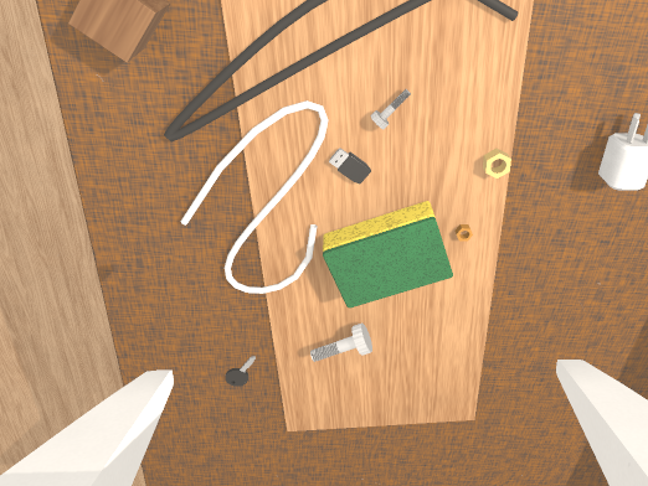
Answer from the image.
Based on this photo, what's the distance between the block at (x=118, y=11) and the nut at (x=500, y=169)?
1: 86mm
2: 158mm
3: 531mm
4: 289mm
4: 289mm
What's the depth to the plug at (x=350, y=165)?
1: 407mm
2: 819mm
1: 407mm
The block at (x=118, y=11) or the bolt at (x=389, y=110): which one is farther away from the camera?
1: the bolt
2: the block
1: the bolt
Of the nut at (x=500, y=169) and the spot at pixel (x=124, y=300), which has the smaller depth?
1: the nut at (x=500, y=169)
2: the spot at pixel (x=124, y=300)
1: the nut at (x=500, y=169)
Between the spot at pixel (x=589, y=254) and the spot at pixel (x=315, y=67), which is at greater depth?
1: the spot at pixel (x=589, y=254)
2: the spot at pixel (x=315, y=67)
1: the spot at pixel (x=589, y=254)
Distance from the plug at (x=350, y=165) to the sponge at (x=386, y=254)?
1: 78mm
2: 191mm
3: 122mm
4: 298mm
1: 78mm
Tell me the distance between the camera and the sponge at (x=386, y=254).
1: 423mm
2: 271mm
1: 423mm
